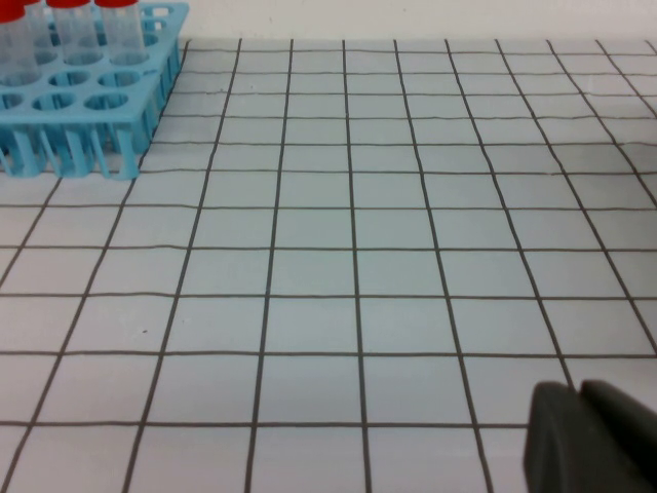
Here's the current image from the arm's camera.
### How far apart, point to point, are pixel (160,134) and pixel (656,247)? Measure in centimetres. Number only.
31.9

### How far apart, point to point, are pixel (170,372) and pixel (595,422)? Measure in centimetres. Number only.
21.7

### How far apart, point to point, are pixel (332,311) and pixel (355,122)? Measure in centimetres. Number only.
18.7

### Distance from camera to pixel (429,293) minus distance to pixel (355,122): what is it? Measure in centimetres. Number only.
-12.7

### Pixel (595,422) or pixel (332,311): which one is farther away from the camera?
pixel (332,311)

